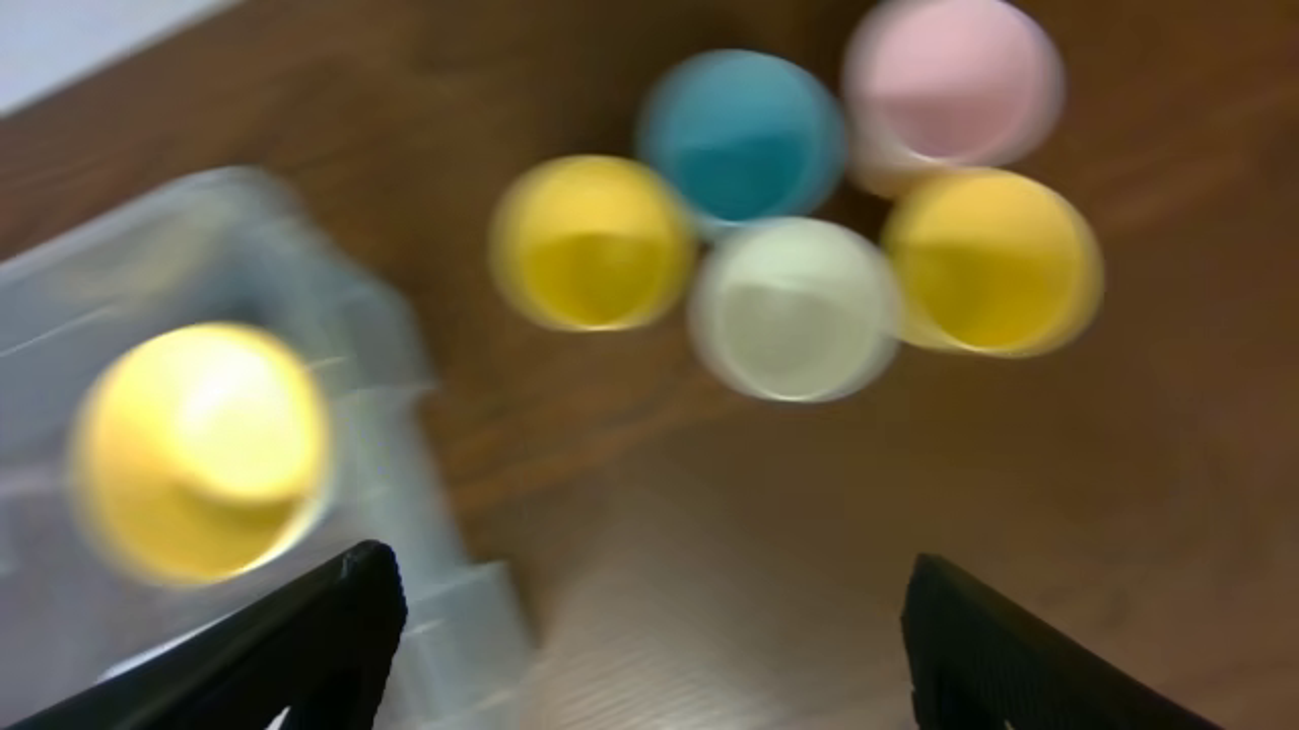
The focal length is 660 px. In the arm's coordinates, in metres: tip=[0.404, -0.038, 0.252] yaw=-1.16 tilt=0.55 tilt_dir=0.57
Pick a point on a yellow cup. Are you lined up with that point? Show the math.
Yellow cup: at (593, 246)
Spot straight below the gripper: (693, 480)
Error right in the image ~ -0.044 m
Error up in the image ~ 0.110 m
Image right, in the arm's axes = (cos(yaw), sin(yaw)) = (cos(-1.16), sin(-1.16)) = (0.399, -0.917)
Image up, in the arm's axes = (-sin(yaw), cos(yaw)) = (0.917, 0.399)
Move = error right * image right + error up * image up = -0.044 * (0.399, -0.917) + 0.110 * (0.917, 0.399) = (0.083, 0.084) m
New position = tip + move = (0.404, -0.038) + (0.083, 0.084) = (0.487, 0.046) m
Length of the move = sqrt(0.083**2 + 0.084**2) = 0.118 m
Lined up (within 0.02 m)? 0.118 >= 0.02, so no
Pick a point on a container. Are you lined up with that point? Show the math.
Container: at (796, 293)
Spot straight below the gripper: (693, 480)
Error right in the image ~ 0.046 m
Error up in the image ~ 0.084 m
Image right, in the arm's axes = (cos(yaw), sin(yaw)) = (cos(-1.16), sin(-1.16)) = (0.399, -0.917)
Image up, in the arm's axes = (-sin(yaw), cos(yaw)) = (0.917, 0.399)
Move = error right * image right + error up * image up = 0.046 * (0.399, -0.917) + 0.084 * (0.917, 0.399) = (0.095, -0.009) m
New position = tip + move = (0.404, -0.038) + (0.095, -0.009) = (0.499, -0.047) m
Length of the move = sqrt(0.095**2 + (-0.009)**2) = 0.095 m
Lined up (within 0.02 m)? 0.095 >= 0.02, so no
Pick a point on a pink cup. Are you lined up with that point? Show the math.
Pink cup: at (954, 78)
Spot straight below the gripper: (693, 480)
Error right in the image ~ 0.116 m
Error up in the image ~ 0.178 m
Image right, in the arm's axes = (cos(yaw), sin(yaw)) = (cos(-1.16), sin(-1.16)) = (0.399, -0.917)
Image up, in the arm's axes = (-sin(yaw), cos(yaw)) = (0.917, 0.399)
Move = error right * image right + error up * image up = 0.116 * (0.399, -0.917) + 0.178 * (0.917, 0.399) = (0.210, -0.035) m
New position = tip + move = (0.404, -0.038) + (0.210, -0.035) = (0.614, -0.073) m
Length of the move = sqrt(0.210**2 + (-0.035)**2) = 0.213 m
Lined up (within 0.02 m)? 0.213 >= 0.02, so no
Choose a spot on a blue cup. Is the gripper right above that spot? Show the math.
Blue cup: at (741, 122)
Spot straight below the gripper: (693, 480)
Error right in the image ~ 0.024 m
Error up in the image ~ 0.162 m
Image right, in the arm's axes = (cos(yaw), sin(yaw)) = (cos(-1.16), sin(-1.16)) = (0.399, -0.917)
Image up, in the arm's axes = (-sin(yaw), cos(yaw)) = (0.917, 0.399)
Move = error right * image right + error up * image up = 0.024 * (0.399, -0.917) + 0.162 * (0.917, 0.399) = (0.158, 0.043) m
New position = tip + move = (0.404, -0.038) + (0.158, 0.043) = (0.562, 0.005) m
Length of the move = sqrt(0.158**2 + 0.043**2) = 0.164 m
Lined up (within 0.02 m)? 0.164 >= 0.02, so no
